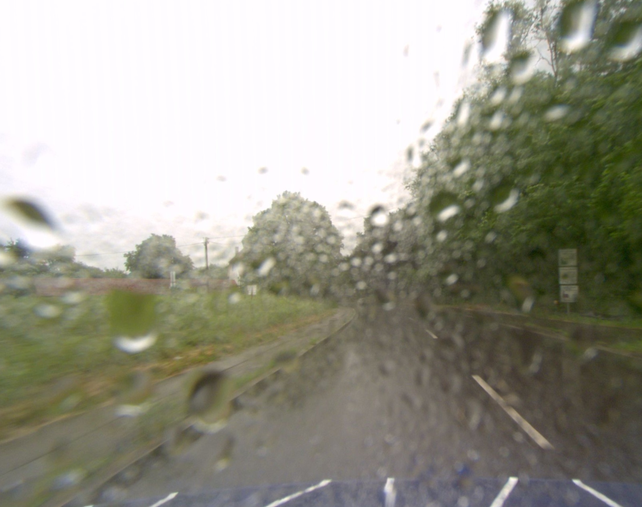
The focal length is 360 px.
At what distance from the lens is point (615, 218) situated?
39.7 feet

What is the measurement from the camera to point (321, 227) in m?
59.0

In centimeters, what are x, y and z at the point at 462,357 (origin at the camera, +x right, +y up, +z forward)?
(354, -256, 830)

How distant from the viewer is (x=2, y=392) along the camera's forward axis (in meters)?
5.58

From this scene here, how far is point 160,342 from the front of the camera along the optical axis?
337 inches

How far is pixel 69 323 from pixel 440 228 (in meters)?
22.9

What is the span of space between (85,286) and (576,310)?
58.1 meters

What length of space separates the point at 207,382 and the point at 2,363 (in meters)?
2.81

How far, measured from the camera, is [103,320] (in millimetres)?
9687

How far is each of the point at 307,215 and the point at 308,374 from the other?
49.3 metres

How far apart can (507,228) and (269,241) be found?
40.6 metres

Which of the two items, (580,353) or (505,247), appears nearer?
(580,353)

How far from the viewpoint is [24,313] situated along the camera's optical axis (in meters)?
8.84

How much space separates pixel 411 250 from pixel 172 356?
5352 cm

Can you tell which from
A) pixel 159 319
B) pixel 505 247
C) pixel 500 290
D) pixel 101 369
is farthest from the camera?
pixel 500 290

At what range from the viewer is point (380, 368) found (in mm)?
7719

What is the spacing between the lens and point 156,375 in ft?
23.3

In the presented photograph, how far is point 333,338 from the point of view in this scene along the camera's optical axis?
1372 centimetres

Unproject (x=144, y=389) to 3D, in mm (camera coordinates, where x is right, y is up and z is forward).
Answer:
(-2901, -2328, 6634)

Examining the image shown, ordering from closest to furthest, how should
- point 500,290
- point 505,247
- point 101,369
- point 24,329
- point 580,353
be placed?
point 101,369
point 24,329
point 580,353
point 505,247
point 500,290

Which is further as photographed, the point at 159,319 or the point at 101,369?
the point at 159,319

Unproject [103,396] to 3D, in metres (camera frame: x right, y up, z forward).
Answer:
(-3.13, -2.15, 5.93)

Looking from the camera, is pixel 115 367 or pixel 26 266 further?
pixel 26 266
